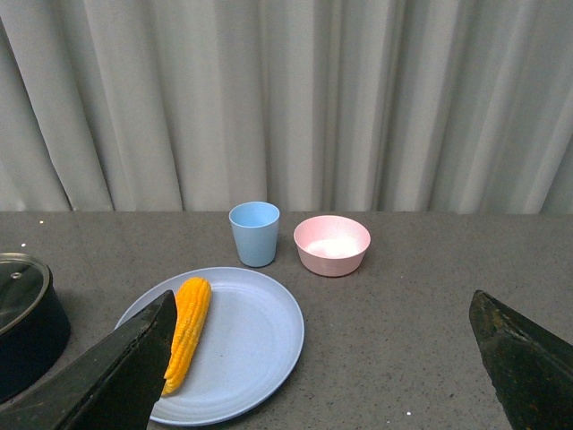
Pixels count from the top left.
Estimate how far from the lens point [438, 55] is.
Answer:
About 57.3 centimetres.
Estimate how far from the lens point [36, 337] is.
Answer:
About 38.0 centimetres.
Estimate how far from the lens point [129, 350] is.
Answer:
About 7.3 centimetres.
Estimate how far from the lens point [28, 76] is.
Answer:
About 56.5 centimetres.
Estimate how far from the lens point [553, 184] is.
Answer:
About 68.8 centimetres.
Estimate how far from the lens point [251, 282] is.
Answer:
About 50.1 centimetres.
